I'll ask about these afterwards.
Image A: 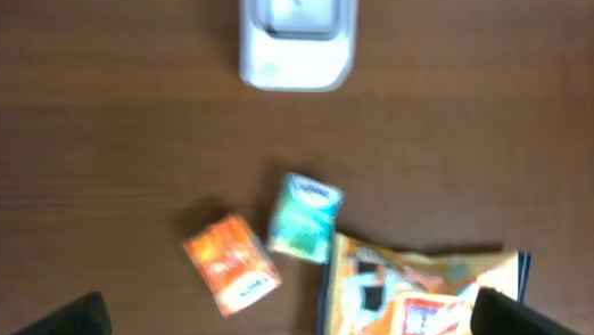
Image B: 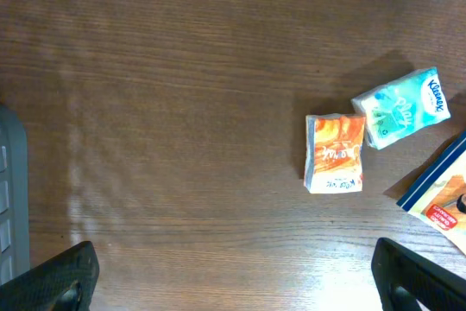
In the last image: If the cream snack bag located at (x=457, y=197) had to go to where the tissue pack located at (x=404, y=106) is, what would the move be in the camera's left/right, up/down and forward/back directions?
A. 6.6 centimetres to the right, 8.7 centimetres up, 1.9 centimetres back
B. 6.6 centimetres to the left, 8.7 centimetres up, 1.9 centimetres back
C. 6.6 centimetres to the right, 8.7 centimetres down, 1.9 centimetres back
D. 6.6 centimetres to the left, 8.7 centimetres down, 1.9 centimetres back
B. 6.6 centimetres to the left, 8.7 centimetres up, 1.9 centimetres back
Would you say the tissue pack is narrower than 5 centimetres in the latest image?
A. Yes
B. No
B. No
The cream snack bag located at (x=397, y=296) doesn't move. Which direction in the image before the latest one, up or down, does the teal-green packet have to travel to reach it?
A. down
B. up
A. down
